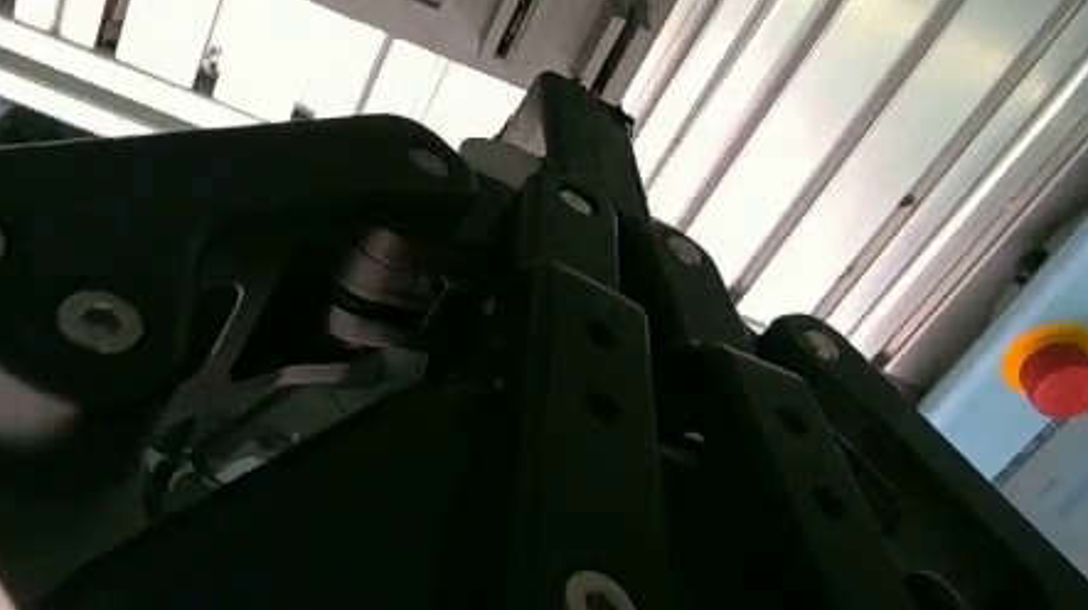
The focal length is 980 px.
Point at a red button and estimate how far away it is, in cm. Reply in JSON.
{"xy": [1062, 380], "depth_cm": 36.9}
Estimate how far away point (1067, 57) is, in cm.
36.4
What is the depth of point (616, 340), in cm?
9.3
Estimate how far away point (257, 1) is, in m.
0.365
